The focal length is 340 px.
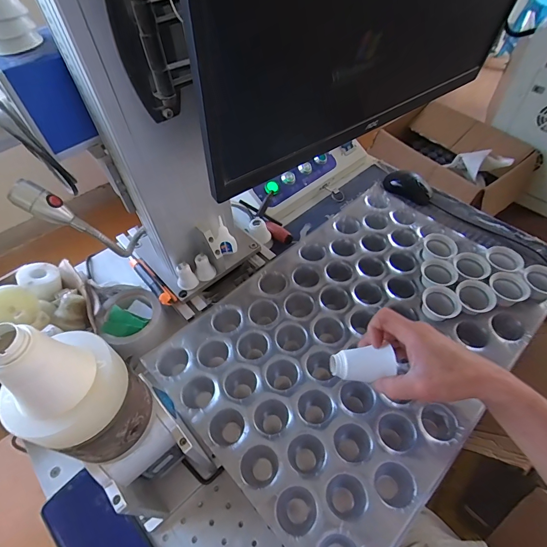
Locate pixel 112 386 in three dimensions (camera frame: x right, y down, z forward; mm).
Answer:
(-120, 84, 256)

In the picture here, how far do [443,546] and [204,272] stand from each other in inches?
20.97

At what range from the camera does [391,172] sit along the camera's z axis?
81.2 cm

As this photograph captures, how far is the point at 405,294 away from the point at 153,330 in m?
0.40

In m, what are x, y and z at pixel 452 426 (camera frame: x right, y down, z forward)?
(0.228, 0.196, 0.438)

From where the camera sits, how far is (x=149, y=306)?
21.26 inches

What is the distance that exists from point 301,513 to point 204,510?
0.12 m

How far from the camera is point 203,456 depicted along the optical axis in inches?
16.19

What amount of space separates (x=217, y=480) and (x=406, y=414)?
256 mm

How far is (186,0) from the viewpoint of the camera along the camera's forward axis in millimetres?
242

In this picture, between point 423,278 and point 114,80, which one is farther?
point 423,278

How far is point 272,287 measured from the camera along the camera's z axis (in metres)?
0.59

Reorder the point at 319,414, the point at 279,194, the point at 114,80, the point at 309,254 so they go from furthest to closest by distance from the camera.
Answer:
the point at 279,194 > the point at 309,254 > the point at 319,414 > the point at 114,80

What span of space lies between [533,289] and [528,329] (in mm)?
62

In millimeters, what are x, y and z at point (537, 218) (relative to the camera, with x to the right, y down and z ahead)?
(1440, -298, 1872)

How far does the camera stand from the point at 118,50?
1.089 ft

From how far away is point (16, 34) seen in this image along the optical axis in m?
0.36

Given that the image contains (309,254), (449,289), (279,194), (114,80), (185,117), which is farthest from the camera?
(279,194)

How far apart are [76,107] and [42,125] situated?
4.5 centimetres

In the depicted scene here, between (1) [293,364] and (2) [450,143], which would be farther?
(2) [450,143]

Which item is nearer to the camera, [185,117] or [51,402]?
[51,402]

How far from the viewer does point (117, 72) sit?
0.34 m

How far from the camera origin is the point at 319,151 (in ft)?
1.51
